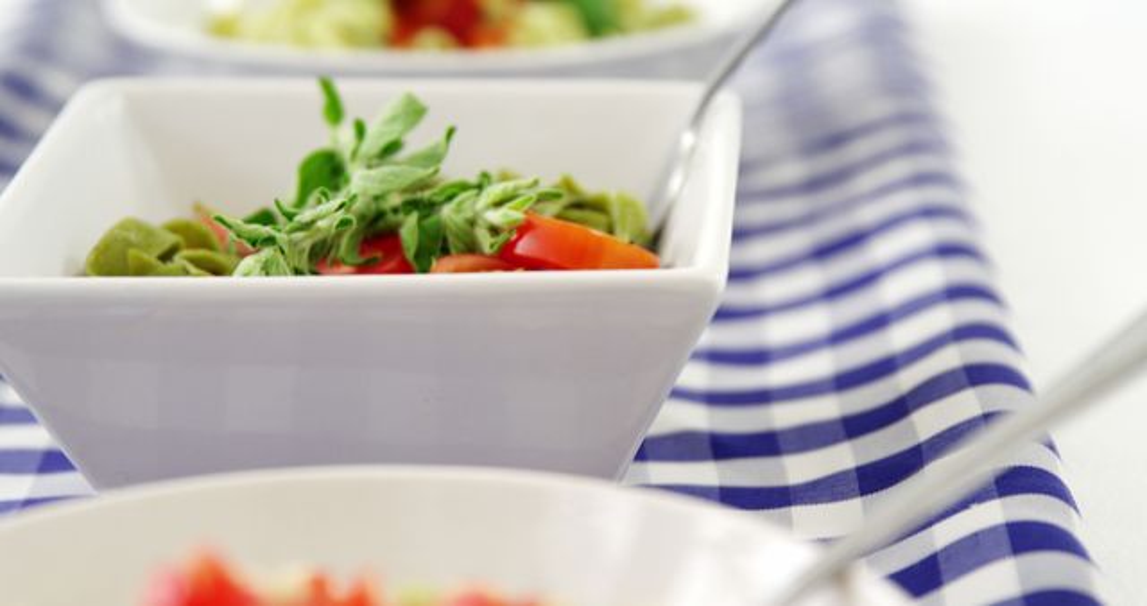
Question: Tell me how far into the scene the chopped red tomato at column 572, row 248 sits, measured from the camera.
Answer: 55.6 cm.

